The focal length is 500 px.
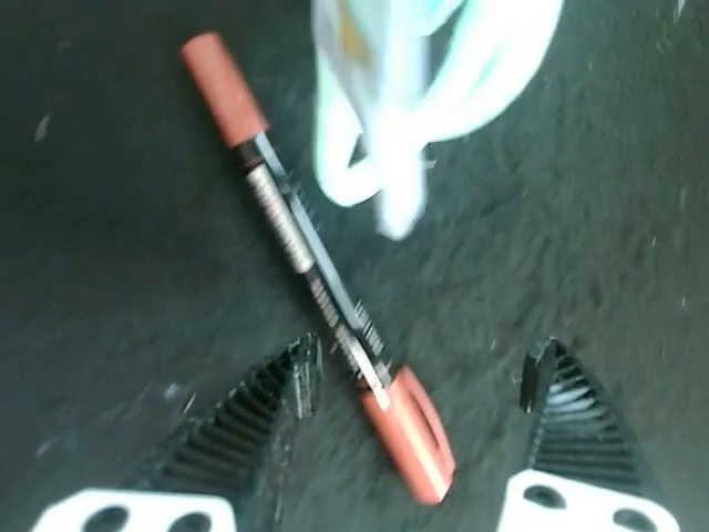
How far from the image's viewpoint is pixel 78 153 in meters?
0.14

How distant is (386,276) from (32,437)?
0.12 meters

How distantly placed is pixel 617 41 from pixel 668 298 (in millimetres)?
119

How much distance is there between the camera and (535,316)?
0.21m

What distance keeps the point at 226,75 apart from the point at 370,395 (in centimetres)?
11.3

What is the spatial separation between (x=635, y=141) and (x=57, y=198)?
22.4 centimetres

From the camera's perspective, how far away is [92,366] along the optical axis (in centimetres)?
15.1

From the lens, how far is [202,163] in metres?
0.16

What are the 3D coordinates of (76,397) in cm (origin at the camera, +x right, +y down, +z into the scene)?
(-8.1, 4.1, 15.0)

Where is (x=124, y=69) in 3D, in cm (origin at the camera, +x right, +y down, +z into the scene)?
(-6.6, -5.5, 14.8)

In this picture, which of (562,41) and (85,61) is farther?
(562,41)

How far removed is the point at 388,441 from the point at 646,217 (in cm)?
15.4

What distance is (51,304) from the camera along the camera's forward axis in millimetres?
146

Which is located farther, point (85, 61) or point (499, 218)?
point (499, 218)

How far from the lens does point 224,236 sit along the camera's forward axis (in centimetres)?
16.2

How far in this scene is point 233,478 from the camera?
3.32 inches

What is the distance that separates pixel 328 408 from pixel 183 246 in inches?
2.97

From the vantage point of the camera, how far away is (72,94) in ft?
0.47

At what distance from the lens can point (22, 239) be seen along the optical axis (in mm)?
142

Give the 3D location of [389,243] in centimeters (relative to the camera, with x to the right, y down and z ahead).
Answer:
(1.5, -0.6, 18.3)
